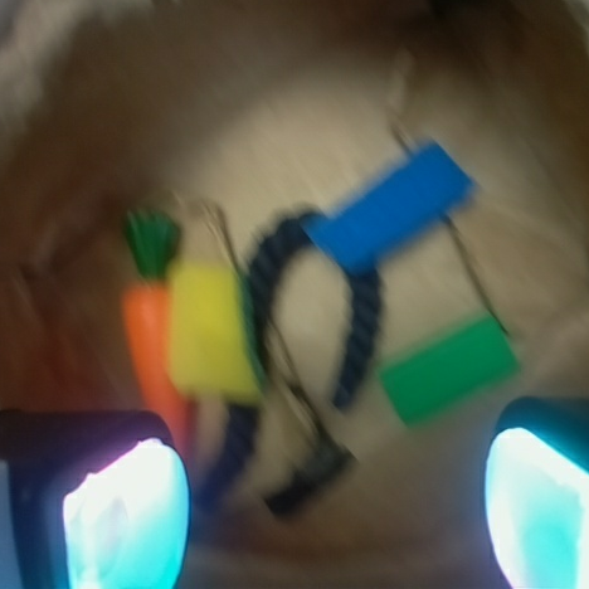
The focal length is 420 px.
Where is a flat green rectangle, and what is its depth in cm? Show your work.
Position in the image: (448, 369)
Opposite edges: (389, 399), (506, 338)
Span in the image = √((506 − 389)² + (399 − 338)²) = 132 px
Physical span ≈ 6.2 cm
Distance from the camera = focal length × physical span / span in the image = 420 × 6.2 / 132 = 19.7 cm
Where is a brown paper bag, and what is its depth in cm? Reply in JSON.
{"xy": [527, 136], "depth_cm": 19.4}
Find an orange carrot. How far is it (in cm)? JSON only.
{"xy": [146, 332], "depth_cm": 18.6}
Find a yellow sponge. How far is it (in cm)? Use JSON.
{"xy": [212, 332], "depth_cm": 16.5}
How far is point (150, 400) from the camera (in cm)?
19.0
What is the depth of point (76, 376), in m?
0.21
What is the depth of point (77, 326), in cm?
21.3
